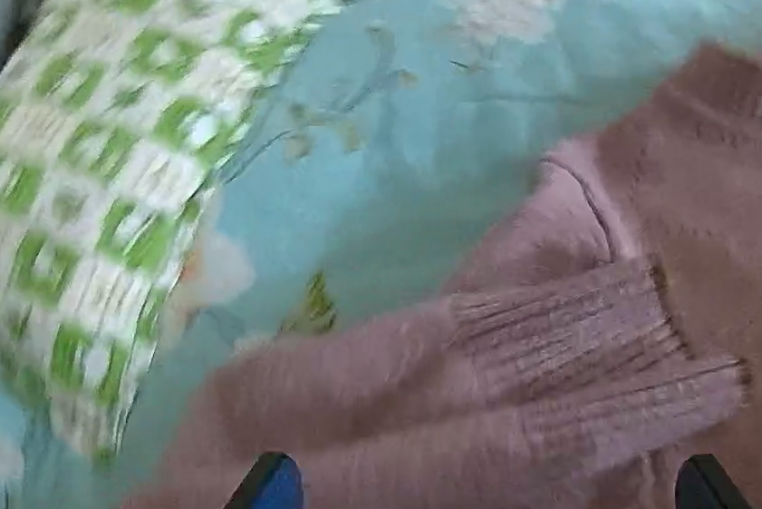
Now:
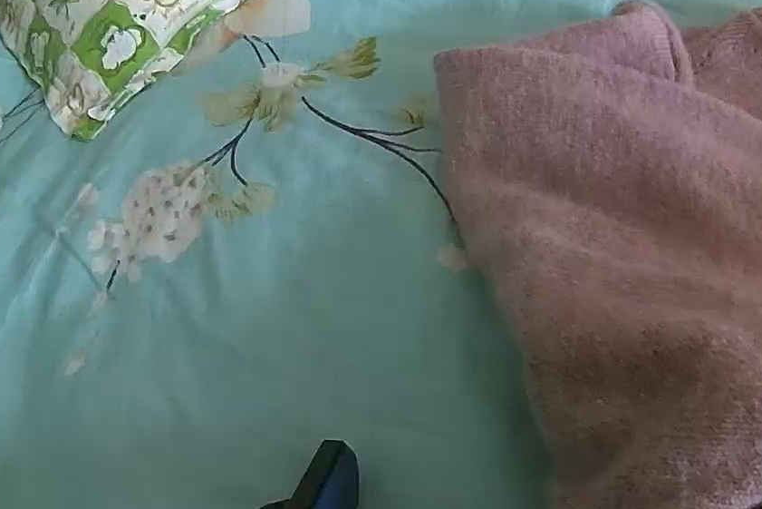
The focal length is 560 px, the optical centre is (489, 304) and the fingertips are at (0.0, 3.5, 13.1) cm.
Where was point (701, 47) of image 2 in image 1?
[631, 146]
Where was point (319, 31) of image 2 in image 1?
[266, 279]
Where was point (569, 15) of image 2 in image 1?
[490, 167]
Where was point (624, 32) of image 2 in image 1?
[540, 215]
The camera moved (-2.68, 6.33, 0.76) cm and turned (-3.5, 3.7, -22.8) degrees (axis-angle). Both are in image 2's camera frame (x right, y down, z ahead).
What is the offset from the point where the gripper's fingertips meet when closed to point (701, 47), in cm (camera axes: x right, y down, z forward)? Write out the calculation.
In image 1: (631, 146)
Lens distortion: too large to triangulate
Depth ≈ 22.9 cm
Right of the camera ≈ 9.9 cm
Down from the camera ≈ -12.0 cm
Offset = (right, down, depth) − fingertips = (9.9, -12.0, 22.9) − (0.0, 3.5, 13.1) = (9.9, -15.5, 9.8) cm
Would closing now pinch that exact spot? no
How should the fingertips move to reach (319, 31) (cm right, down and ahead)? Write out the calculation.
In image 1: (266, 279)
Lens distortion: too large to triangulate
Depth ≈ 24.3 cm
Right of the camera ≈ -8.4 cm
Down from the camera ≈ -13.4 cm
Offset = (right, down, depth) − fingertips = (-8.4, -13.4, 24.3) − (0.0, 3.5, 13.1) = (-8.4, -16.9, 11.2) cm
Would closing now pinch that exact spot? no
